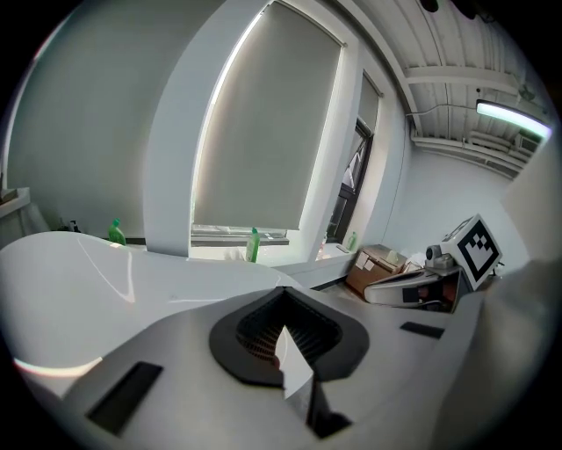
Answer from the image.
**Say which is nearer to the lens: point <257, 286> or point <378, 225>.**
point <257, 286>

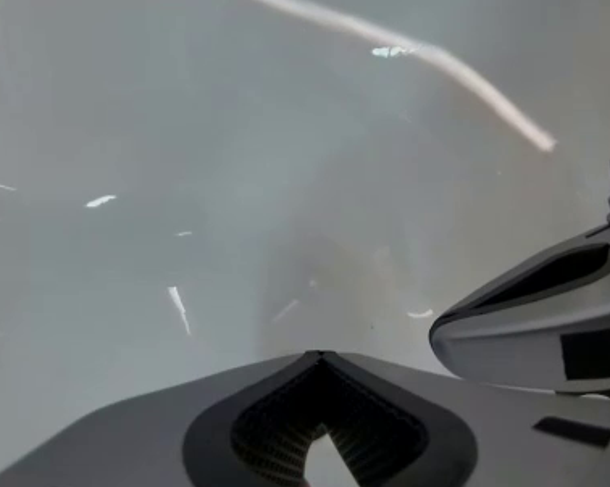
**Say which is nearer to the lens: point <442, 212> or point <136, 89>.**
point <136, 89>

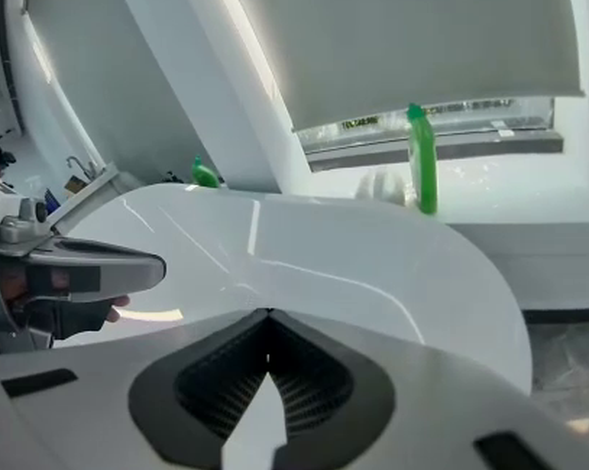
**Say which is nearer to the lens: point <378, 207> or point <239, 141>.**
point <378, 207>

